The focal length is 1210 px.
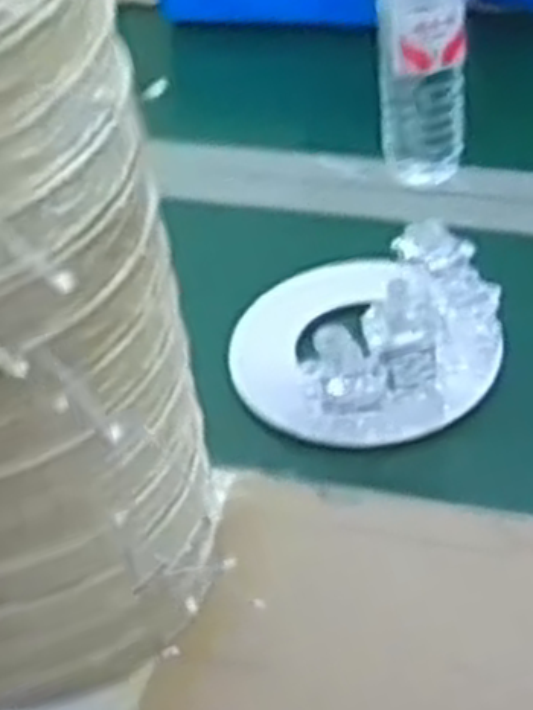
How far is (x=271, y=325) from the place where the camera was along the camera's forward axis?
910 mm

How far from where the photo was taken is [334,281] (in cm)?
91.8

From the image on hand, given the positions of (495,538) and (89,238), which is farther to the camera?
(495,538)

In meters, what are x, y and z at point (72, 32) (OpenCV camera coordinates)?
(-0.076, -0.127, 0.496)

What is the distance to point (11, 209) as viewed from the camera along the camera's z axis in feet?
1.59

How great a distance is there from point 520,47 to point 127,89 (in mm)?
862

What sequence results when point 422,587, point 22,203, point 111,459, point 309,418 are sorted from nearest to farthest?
point 22,203 < point 111,459 < point 422,587 < point 309,418

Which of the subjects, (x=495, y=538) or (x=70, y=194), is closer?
(x=70, y=194)

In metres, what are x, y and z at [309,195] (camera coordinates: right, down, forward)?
(0.040, -0.143, 1.112)

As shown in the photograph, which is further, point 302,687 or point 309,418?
point 309,418

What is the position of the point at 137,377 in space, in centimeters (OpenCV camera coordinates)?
(-6.3, 1.1, 59.9)

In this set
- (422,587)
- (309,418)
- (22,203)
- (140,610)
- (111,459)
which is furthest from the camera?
(309,418)

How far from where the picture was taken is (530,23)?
1303 mm

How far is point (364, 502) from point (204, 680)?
6.37 inches

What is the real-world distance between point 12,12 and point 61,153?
0.204 ft

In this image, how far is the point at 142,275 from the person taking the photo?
58.1 centimetres

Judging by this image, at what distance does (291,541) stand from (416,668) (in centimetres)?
12.9

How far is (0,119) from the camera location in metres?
0.47

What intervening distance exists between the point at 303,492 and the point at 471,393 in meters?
0.14

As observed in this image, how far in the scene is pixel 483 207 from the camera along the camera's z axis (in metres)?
1.04

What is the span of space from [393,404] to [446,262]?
0.14 meters

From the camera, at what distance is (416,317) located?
2.582ft

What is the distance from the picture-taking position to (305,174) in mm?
1110
